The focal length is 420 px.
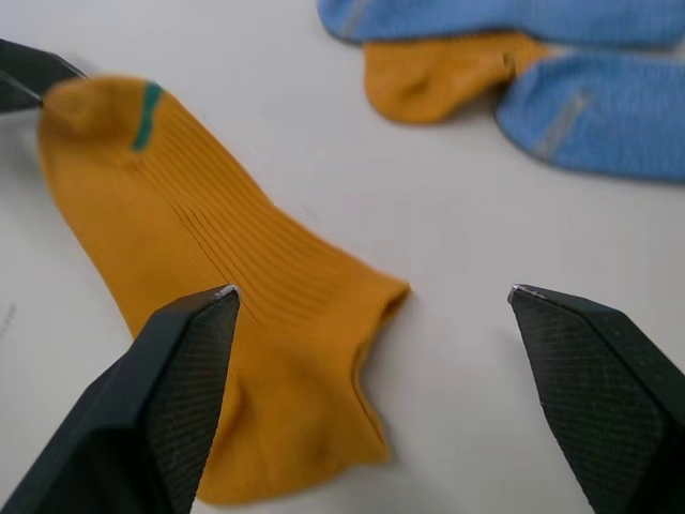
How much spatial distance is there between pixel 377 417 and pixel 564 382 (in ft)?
0.217

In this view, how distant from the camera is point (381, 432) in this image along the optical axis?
0.412 feet

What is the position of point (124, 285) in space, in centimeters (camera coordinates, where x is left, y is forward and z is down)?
(8.4, 16.2, 1.1)

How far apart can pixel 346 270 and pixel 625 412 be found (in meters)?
0.103

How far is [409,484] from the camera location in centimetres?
11.9

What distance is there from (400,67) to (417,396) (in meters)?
0.171

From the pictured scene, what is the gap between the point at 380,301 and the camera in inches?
5.69

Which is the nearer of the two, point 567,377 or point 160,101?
point 567,377

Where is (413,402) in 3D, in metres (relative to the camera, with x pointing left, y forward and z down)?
(-0.023, 0.132, 0.046)

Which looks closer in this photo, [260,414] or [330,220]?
[260,414]

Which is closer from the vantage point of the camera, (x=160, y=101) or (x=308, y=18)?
(x=160, y=101)

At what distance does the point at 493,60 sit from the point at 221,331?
0.181 meters

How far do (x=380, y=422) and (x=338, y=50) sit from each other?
0.692ft

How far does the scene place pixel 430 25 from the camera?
0.777 ft

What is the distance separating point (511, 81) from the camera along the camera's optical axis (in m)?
0.197

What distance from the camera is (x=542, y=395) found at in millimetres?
89

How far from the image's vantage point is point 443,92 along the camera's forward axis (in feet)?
0.661

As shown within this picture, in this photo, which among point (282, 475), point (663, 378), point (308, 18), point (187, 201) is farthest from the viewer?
point (308, 18)

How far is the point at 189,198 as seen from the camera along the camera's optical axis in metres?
0.187

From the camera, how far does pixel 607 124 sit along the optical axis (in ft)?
0.576

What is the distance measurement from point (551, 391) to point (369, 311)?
0.222 ft

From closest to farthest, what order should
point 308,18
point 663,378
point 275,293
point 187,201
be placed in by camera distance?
point 663,378 → point 275,293 → point 187,201 → point 308,18

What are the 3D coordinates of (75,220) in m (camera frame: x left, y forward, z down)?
(0.118, 0.184, -0.016)
